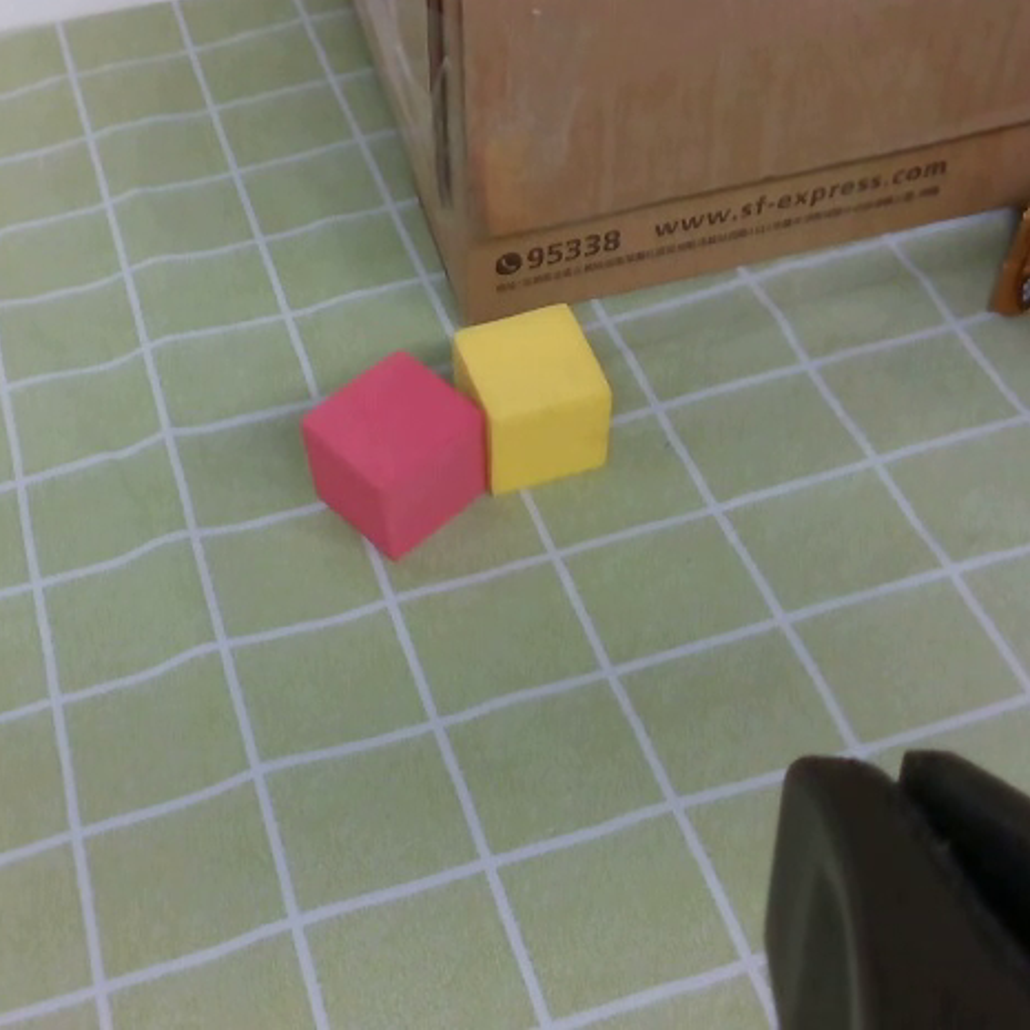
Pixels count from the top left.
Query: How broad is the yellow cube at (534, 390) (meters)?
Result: approximately 0.037 m
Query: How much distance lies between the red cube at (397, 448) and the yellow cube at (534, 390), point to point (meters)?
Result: approximately 0.045 m
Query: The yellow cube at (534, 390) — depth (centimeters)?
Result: approximately 39.0 cm
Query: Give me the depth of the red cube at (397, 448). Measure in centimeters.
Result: approximately 38.2 cm
